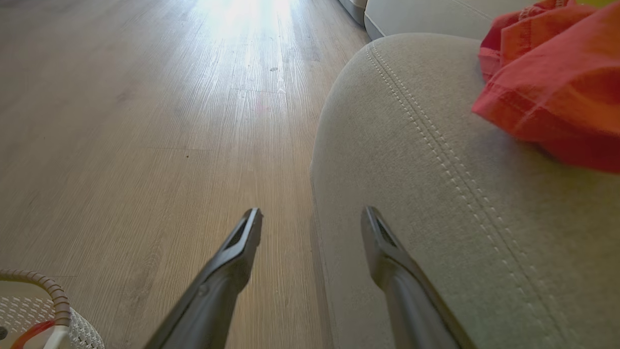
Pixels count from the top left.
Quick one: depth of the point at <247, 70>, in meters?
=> 0.910 meters.
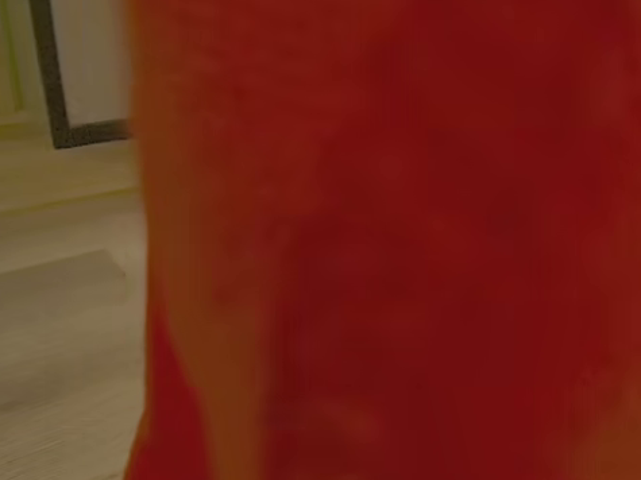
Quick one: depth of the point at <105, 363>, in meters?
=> 0.897 meters.
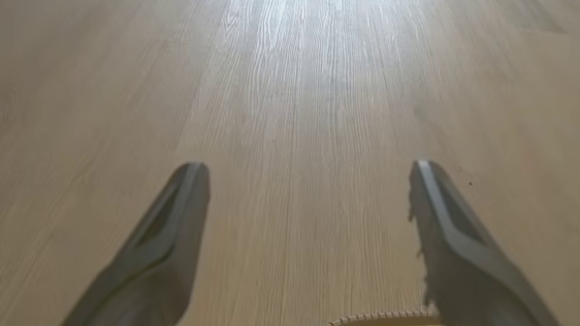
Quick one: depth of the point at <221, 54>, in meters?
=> 1.054 meters.
